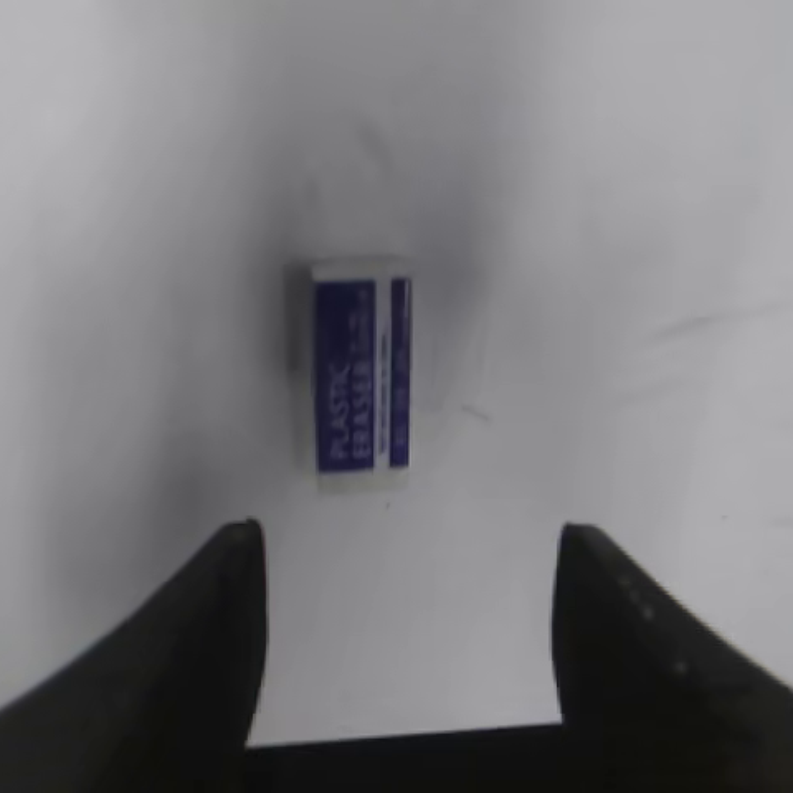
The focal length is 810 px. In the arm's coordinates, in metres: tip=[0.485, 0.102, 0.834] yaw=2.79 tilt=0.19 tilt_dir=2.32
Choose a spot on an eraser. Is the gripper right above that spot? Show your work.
Eraser: at (356, 369)
Spot straight below the gripper: (362, 413)
Gap right in the image ≈ -0.001 m
Gap up in the image ≈ 0.010 m
Image right, in the arm's axes = (cos(yaw), sin(yaw)) = (cos(2.79), sin(2.79)) = (-0.939, 0.344)
Image up, in the arm's axes = (-sin(yaw), cos(yaw)) = (-0.344, -0.939)
Move = gap right × image right + gap up × image up = -0.001 × (-0.939, 0.344) + 0.010 × (-0.344, -0.939) = (-0.003, -0.010) m
New position = tip + move = (0.485, 0.102) + (-0.003, -0.010) = (0.482, 0.092) m
Distance to move = √((-0.003)² + (-0.010)²) = 0.010 m
Lined up (within 0.02 m)? 0.010 < 0.02, so yes
